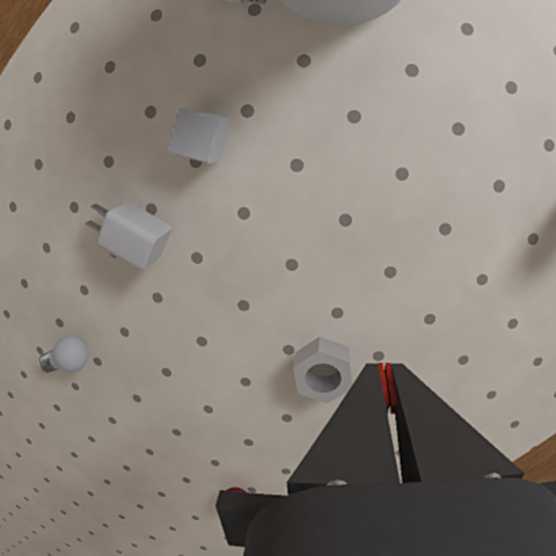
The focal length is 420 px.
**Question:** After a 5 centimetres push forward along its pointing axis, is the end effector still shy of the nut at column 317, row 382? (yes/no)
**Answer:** Yes.

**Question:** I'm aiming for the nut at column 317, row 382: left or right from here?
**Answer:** Left.

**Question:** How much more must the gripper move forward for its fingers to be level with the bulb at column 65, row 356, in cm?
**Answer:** Approximately 9.2 centimetres.

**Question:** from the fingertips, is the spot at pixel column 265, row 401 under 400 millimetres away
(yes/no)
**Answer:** Yes.

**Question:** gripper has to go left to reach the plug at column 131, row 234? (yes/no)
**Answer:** Yes.

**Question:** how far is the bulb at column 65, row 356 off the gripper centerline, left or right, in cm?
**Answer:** Left by 22.7 centimetres.

